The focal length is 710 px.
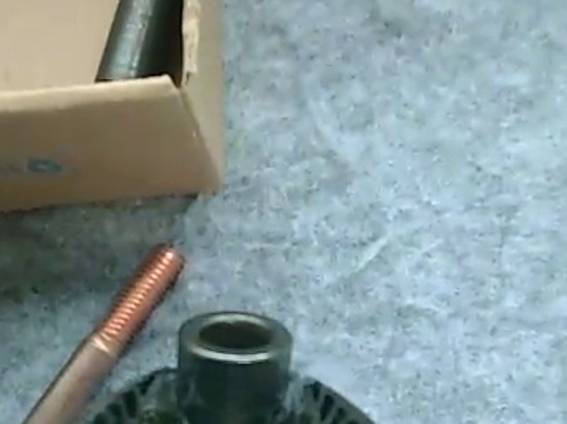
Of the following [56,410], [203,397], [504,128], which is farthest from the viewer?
[504,128]

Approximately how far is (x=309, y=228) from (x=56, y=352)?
73 mm

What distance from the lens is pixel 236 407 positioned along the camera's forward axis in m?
0.106

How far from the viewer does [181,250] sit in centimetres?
18.8

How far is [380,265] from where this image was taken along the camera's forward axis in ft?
0.593

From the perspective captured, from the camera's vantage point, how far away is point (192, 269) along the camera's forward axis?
18.6 cm

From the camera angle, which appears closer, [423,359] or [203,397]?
[203,397]

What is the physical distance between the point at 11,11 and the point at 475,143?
14.2 cm

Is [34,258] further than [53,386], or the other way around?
[34,258]

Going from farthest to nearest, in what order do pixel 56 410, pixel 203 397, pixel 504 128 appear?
pixel 504 128, pixel 56 410, pixel 203 397

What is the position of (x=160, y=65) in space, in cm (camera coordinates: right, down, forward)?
(-3.3, -3.9, 19.4)

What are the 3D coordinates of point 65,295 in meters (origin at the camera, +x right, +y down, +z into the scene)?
(-0.058, 0.022, 0.188)

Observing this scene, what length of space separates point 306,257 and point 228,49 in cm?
6.6

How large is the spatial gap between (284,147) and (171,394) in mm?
96

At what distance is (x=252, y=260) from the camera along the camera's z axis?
18.5 cm

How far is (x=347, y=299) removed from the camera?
178 mm

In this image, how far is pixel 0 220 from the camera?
7.79 inches

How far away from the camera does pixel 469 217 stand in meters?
0.182

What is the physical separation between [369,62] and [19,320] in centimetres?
11.8

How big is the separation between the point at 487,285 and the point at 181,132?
0.083 m

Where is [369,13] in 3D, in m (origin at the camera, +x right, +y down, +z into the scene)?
(0.024, -0.056, 0.206)

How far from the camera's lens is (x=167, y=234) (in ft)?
0.625

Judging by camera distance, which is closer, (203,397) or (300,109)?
(203,397)
